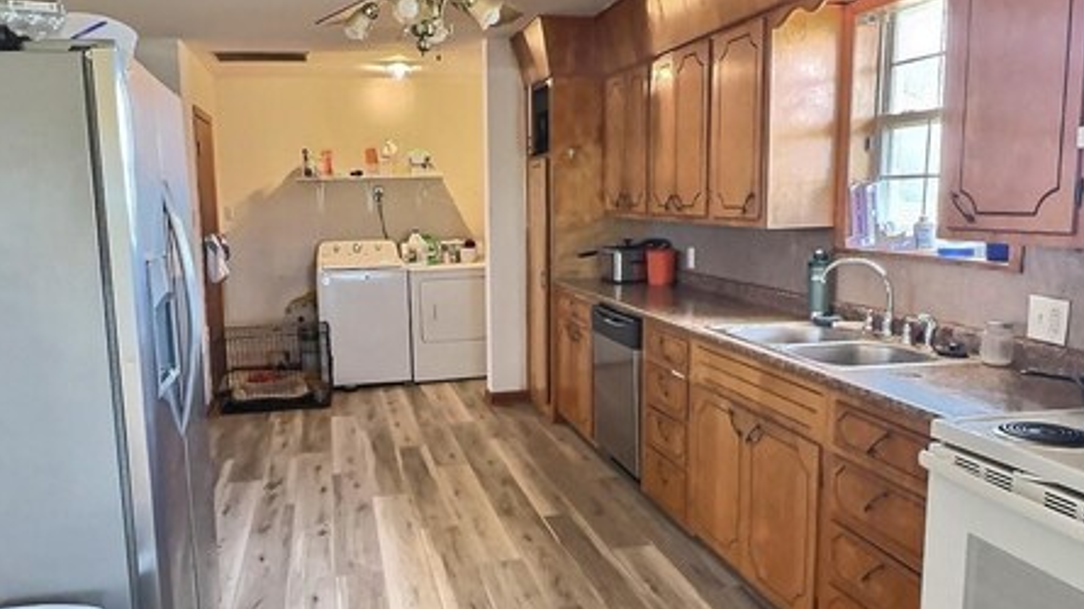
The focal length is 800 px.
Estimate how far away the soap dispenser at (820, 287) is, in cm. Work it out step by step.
Endpoints: (821, 249), (819, 318)
Actual size ≈ 25.8 cm
Size in the image = sqrt((821 - 819)^2 + (318 - 249)^2) = 69 px
Distance = focal length * actual size / size in the image = 800 * 25.8 / 69 = 299.1 cm
